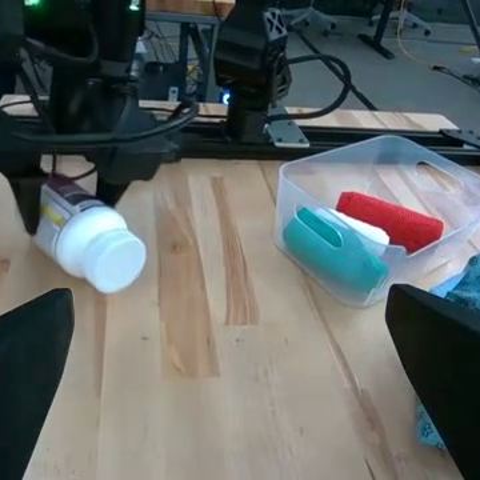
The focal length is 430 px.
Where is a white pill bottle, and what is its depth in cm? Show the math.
Pixel: (83, 235)
Edge pixels: (41, 207), (139, 274)
Span in pixels = sqrt((139 - 41)^2 + (274 - 207)^2) = 119 px
Real span: about 9.5 cm
Distance from the camera = focal length * real span / span in pixels = 430 * 9.5 / 119 = 34.3 cm
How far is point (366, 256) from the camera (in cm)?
37.0
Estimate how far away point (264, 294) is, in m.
0.396
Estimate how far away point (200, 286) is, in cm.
39.6
